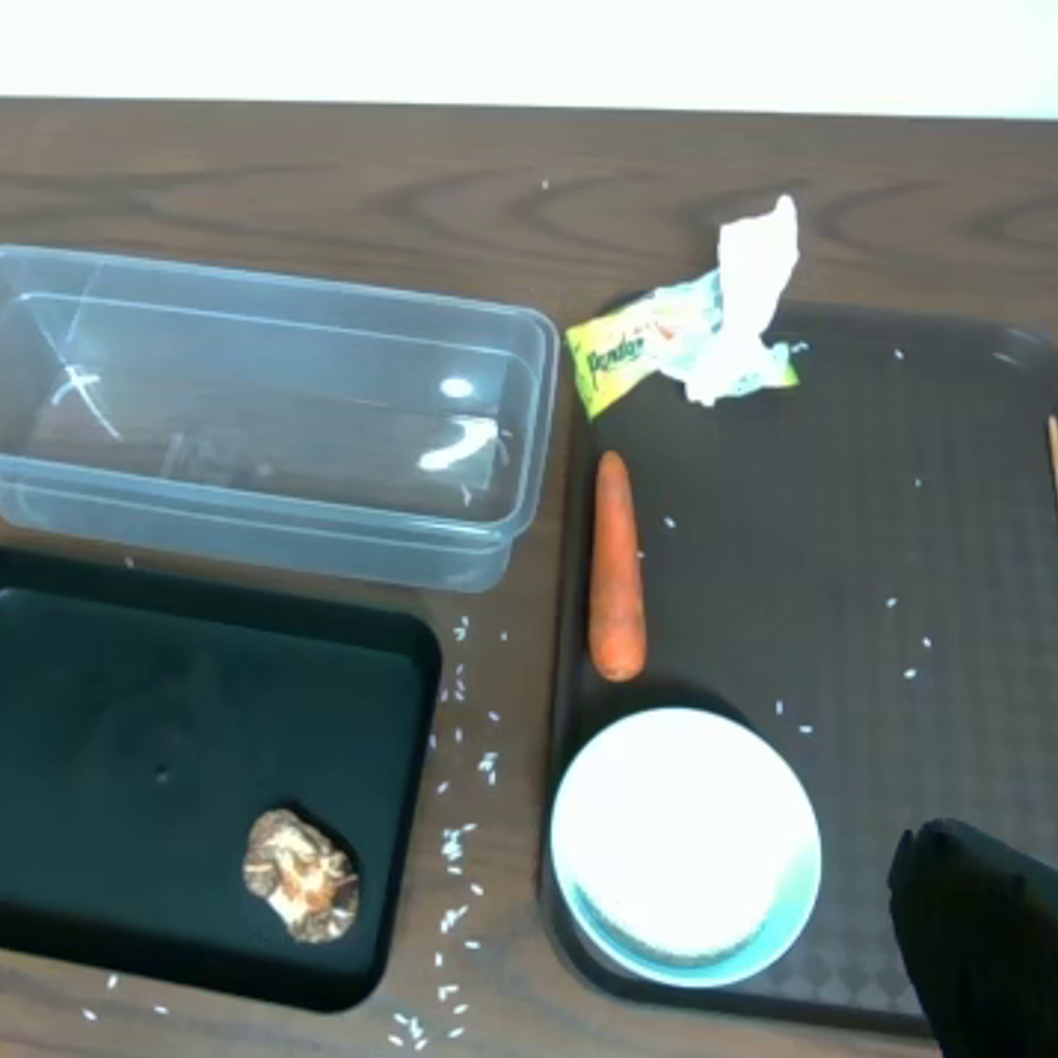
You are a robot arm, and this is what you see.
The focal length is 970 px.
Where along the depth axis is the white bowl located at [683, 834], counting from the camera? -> Roughly 45.8 centimeters
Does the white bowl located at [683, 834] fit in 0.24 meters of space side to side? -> Yep
